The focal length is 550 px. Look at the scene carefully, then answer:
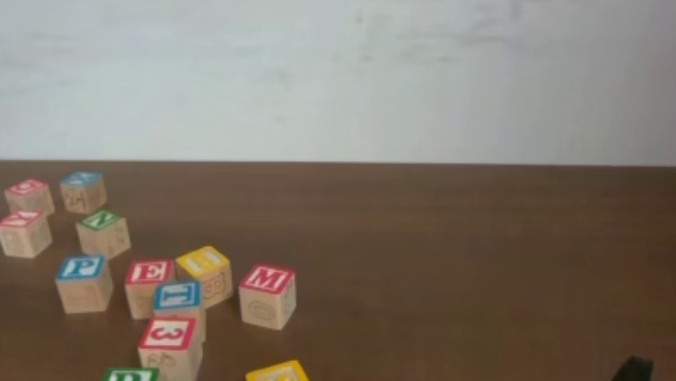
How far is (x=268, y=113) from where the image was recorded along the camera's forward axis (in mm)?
614

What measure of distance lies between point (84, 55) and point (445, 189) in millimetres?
415

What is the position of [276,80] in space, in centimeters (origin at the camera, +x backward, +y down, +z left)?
(-59.8, -11.7, 6.7)

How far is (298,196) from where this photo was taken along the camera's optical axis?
55.8cm

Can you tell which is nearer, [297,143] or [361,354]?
[361,354]

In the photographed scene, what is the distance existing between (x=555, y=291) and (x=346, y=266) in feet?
0.51

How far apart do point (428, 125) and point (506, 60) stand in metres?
0.10

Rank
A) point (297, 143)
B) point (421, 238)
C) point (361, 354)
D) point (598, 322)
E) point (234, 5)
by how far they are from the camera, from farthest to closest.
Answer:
point (297, 143) → point (234, 5) → point (421, 238) → point (598, 322) → point (361, 354)

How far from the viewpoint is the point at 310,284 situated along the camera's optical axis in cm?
42.1

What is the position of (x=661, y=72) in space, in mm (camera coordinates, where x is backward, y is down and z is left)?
(-583, -115, -315)

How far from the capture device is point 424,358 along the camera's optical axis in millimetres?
352

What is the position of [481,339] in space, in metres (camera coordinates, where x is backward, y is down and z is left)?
(-0.369, 0.098, -0.093)

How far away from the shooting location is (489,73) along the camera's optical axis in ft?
1.93

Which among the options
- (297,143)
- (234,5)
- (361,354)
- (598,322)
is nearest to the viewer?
(361,354)

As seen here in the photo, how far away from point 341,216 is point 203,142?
210 mm

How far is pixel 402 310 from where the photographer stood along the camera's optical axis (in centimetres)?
39.5

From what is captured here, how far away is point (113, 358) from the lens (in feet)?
1.13

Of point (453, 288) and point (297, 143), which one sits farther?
point (297, 143)

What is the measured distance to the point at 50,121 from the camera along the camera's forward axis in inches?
24.70

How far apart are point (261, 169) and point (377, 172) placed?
129 millimetres

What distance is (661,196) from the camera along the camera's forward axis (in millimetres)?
563

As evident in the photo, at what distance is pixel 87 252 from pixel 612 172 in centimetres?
52.9

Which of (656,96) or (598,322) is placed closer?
(598,322)
